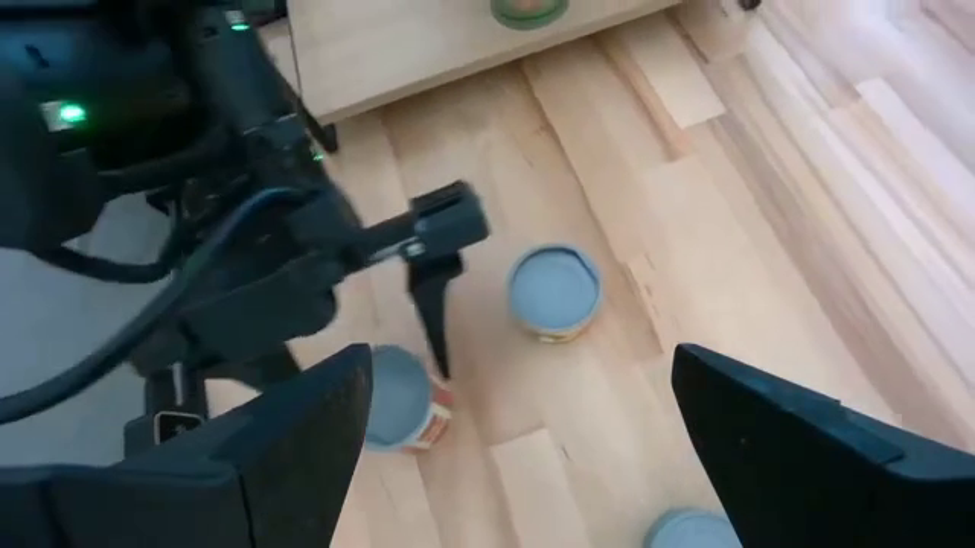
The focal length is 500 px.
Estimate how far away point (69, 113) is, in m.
0.138
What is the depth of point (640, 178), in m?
0.389
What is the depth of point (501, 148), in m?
0.420
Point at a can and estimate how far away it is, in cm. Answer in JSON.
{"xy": [412, 405], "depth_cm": 29.8}
